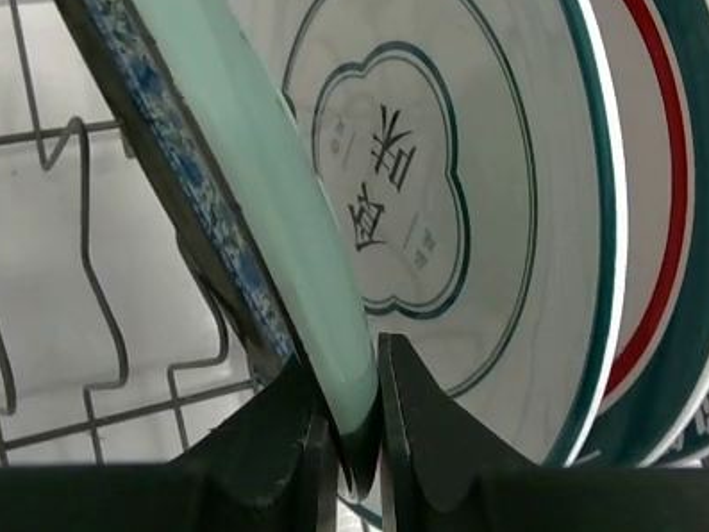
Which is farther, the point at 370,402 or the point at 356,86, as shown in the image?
the point at 356,86

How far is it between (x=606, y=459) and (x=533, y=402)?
2.8cm

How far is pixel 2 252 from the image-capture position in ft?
0.906

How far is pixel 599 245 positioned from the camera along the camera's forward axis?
0.124m

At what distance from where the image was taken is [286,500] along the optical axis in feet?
0.222

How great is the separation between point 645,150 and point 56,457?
0.782ft

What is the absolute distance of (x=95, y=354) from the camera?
11.09 inches

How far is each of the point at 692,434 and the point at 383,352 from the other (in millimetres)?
92

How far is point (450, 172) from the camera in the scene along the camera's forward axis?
17.7 cm

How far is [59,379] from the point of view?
10.91 inches

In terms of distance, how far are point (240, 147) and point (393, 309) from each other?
125mm

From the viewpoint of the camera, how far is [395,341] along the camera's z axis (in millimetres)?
137

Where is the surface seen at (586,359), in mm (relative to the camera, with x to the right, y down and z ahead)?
(43, 18, 131)

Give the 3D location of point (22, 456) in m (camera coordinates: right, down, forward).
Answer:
(-0.127, 0.073, 0.271)

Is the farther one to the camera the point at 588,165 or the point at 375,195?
the point at 375,195

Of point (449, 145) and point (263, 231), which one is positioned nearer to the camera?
point (263, 231)

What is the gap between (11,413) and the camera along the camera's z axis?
0.270 meters
